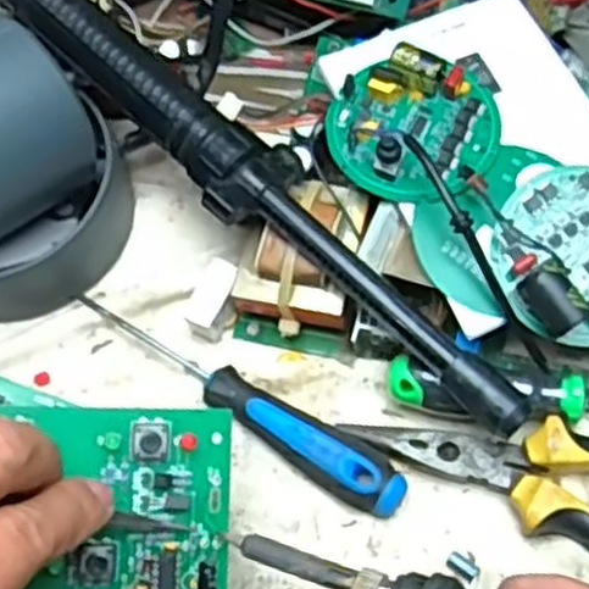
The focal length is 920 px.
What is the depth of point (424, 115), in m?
0.365
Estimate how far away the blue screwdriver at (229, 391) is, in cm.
37.9
